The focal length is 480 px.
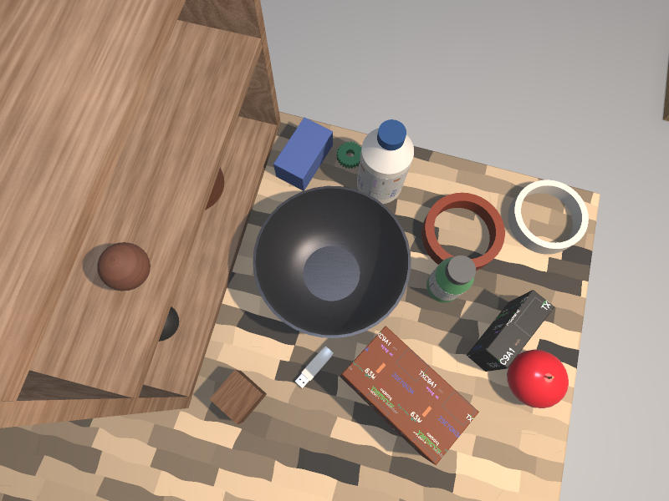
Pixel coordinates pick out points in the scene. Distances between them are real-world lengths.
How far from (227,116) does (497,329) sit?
14.16 inches

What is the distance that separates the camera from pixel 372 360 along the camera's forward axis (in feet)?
1.620

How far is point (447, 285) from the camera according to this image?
0.530m

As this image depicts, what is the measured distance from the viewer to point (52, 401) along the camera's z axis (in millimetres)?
272

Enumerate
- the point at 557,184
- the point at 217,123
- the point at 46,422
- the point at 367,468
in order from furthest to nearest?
1. the point at 557,184
2. the point at 367,468
3. the point at 217,123
4. the point at 46,422

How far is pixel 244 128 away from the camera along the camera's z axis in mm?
640

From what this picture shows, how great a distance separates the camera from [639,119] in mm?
1472

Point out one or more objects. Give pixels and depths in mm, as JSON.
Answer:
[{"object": "block", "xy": [303, 154], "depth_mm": 603}, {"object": "bottle", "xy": [451, 278], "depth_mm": 515}, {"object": "bowl", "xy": [331, 261], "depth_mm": 599}, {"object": "cube", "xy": [237, 397], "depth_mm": 517}]

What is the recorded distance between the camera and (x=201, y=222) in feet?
1.974

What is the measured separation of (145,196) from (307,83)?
115.6 centimetres

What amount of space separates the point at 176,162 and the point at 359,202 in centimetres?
21.6

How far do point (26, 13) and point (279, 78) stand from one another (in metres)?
1.262

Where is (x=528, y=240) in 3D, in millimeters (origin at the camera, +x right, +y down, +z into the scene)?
(239, -12, 596)

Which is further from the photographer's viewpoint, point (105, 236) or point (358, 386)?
point (358, 386)

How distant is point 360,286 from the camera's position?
589 millimetres

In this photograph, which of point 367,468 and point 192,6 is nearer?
point 192,6

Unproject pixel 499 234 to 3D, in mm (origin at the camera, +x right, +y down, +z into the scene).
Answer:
(202, -20, 592)

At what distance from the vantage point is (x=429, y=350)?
574mm
